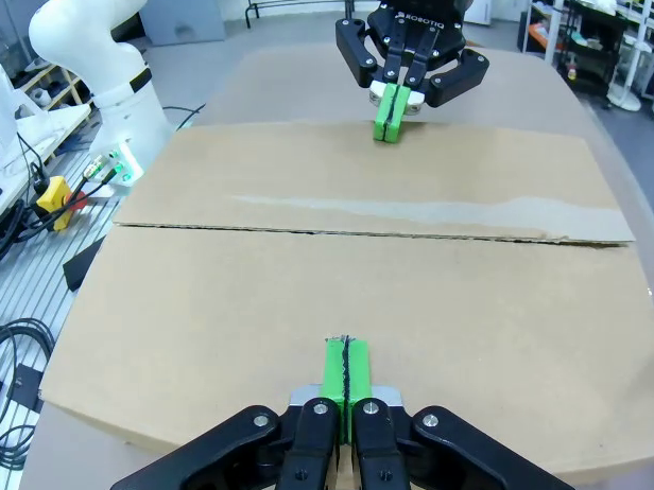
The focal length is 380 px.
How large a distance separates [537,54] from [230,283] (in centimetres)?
330.7

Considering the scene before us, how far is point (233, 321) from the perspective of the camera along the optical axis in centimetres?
17.4

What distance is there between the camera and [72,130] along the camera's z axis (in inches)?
34.25

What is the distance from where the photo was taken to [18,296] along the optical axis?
53.5 cm

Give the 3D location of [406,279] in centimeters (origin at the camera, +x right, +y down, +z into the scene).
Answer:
(4.0, 1.7, 19.0)

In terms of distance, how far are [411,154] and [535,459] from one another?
20.1 cm

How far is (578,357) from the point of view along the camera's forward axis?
142 mm

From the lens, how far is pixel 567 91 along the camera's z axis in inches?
20.24

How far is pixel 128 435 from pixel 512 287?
0.199m

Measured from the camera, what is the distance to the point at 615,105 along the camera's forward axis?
6.947 ft

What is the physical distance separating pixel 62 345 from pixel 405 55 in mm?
298

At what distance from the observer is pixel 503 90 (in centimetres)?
51.5

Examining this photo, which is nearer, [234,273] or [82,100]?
[234,273]

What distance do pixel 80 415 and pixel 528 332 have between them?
0.223 meters

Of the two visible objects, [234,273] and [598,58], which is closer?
[234,273]

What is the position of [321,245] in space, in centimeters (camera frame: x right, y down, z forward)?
(-0.3, 0.0, 21.0)

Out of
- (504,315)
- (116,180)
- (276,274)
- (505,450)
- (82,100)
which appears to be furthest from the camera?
(82,100)

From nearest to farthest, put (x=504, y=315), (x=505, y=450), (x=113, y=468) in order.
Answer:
(x=505, y=450), (x=504, y=315), (x=113, y=468)

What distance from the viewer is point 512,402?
13.5cm

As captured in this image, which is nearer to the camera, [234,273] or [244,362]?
[244,362]

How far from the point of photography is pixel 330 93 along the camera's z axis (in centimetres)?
53.4

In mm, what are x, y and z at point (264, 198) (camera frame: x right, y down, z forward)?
(-39, -29, 239)

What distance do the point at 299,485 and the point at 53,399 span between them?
0.549 feet
